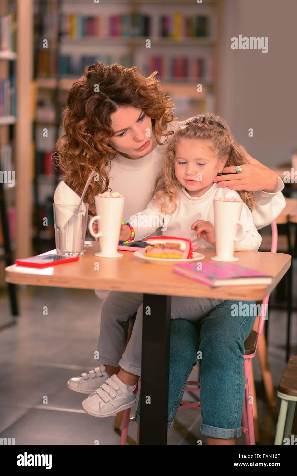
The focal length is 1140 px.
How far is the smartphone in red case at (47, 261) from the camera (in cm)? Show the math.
Endpoints: (16, 265), (79, 257)
Real span ≈ 15.8 cm
Apparent span = √((79 − 16)² + (265 − 257)²) = 64 px
Depth = focal length × real span / apparent span = 1140 × 15.8 / 64 = 281.4 cm
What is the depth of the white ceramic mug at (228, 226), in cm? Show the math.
Endpoints: (230, 199), (228, 261)
Real span ≈ 16.0 cm
Apparent span = √((230 − 228)² + (261 − 199)²) = 62 px
Depth = focal length × real span / apparent span = 1140 × 16.0 / 62 = 294.2 cm
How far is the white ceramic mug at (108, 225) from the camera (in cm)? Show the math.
Endpoints: (109, 194), (106, 257)
Real span ≈ 16.3 cm
Apparent span = √((109 − 106)² + (257 − 194)²) = 63 px
Depth = focal length × real span / apparent span = 1140 × 16.3 / 63 = 295.0 cm
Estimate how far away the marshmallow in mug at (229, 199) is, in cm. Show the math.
Endpoints: (213, 199), (241, 200)
Real span ≈ 7.1 cm
Apparent span = √((241 − 213)² + (200 − 199)²) = 28 px
Depth = focal length × real span / apparent span = 1140 × 7.1 / 28 = 289.1 cm
